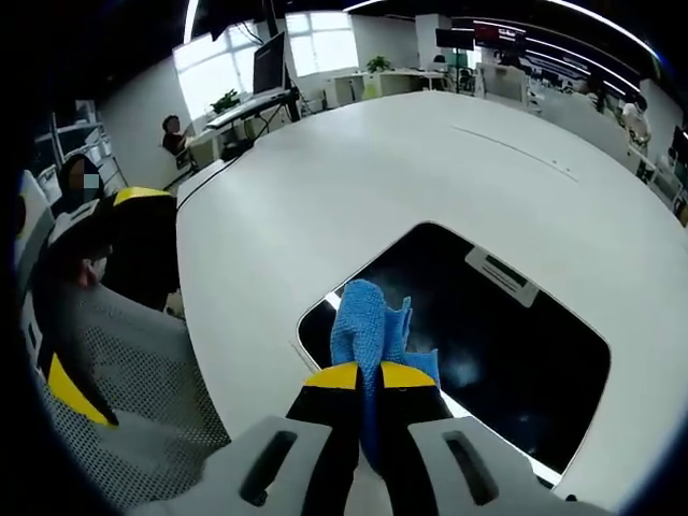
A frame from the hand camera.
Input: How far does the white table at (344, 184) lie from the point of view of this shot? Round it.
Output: 11 in, roughly.
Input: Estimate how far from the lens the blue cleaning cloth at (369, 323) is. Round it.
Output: The camera is 4 in from the blue cleaning cloth at (369, 323).
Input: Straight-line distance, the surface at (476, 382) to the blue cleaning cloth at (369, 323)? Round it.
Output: Looks like 3 in.
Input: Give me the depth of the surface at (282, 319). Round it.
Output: Looks like 6 in.
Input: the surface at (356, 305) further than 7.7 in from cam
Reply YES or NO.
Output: NO
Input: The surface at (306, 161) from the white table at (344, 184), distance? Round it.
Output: Roughly 5 in in a straight line.
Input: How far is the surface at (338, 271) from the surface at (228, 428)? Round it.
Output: Somewhere around 6 in.
